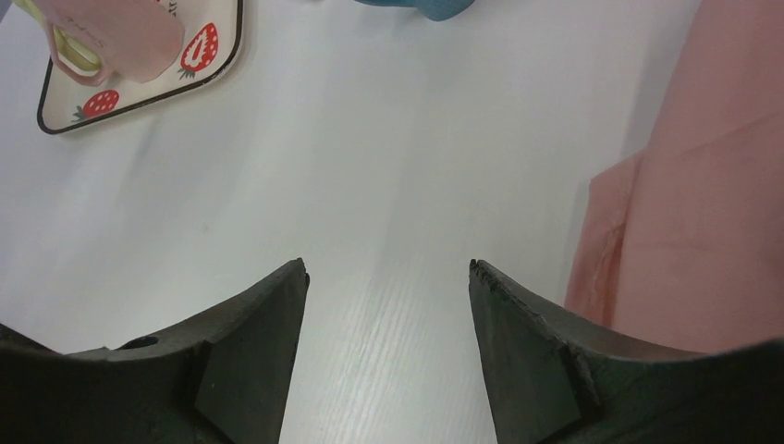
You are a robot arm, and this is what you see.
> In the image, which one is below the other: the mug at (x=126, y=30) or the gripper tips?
The gripper tips appear below the mug at (x=126, y=30) in the image.
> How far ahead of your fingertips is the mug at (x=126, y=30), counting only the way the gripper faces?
The remaining forward travel before the fingers are even with the mug at (x=126, y=30) is 0.296 metres.
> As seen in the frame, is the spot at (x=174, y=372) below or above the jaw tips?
In the frame, the spot at (x=174, y=372) is below the jaw tips.
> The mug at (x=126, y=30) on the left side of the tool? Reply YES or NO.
YES
